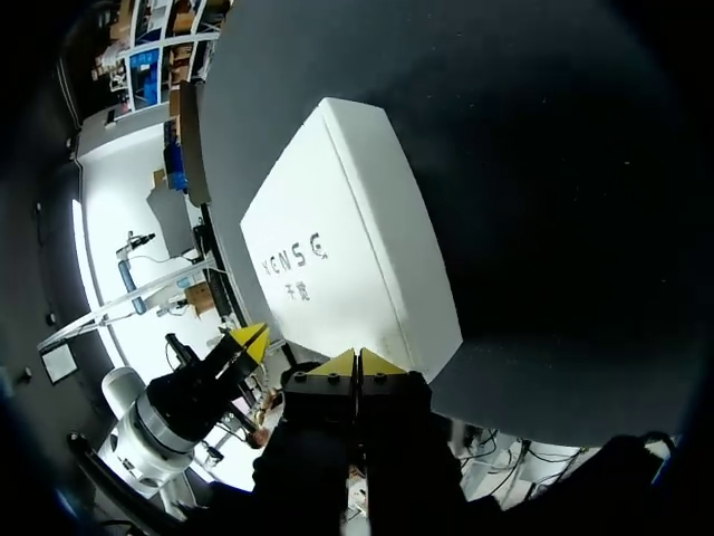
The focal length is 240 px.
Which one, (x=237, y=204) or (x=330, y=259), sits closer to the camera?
(x=330, y=259)

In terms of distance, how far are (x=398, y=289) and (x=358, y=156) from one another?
0.184ft

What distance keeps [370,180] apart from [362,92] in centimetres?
7.0

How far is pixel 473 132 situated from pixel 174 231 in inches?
125.40

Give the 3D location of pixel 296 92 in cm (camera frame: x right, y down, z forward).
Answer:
(-5.3, -14.7, 15.0)

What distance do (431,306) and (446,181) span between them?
5.9cm

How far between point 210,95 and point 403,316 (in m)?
0.648

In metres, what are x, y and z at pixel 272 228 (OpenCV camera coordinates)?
(-0.057, -0.027, 0.146)

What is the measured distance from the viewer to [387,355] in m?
0.103

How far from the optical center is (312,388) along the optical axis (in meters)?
0.067

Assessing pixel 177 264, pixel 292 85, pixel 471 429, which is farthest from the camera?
pixel 177 264

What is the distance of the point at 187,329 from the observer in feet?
8.147

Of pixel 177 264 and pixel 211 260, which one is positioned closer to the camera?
pixel 211 260

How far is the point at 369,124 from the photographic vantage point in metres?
0.095

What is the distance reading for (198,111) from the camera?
133.6 centimetres

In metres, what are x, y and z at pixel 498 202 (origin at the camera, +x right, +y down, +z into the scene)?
(0.058, -0.028, 0.084)

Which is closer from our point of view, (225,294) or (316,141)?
(316,141)

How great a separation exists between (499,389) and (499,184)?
112 millimetres

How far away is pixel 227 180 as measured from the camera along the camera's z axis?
0.378 metres

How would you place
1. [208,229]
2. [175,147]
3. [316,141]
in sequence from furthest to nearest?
[175,147] → [208,229] → [316,141]

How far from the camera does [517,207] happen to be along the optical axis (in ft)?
0.257

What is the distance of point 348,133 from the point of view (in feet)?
0.286

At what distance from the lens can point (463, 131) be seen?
8.2 cm
